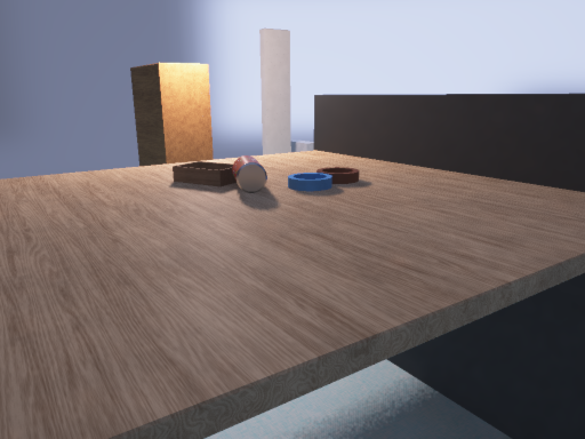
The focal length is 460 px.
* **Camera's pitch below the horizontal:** 15 deg
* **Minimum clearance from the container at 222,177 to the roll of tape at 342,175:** 0.176m
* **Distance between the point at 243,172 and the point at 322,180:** 0.171m
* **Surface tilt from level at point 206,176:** 90 deg
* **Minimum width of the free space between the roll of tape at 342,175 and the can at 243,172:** 0.136m
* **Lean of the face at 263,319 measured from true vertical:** 90 deg
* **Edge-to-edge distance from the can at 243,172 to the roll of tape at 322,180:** 0.053m
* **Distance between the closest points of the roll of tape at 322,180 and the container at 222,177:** 0.131m
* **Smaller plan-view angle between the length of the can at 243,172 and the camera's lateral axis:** 79 deg
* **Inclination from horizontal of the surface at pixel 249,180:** 90 deg
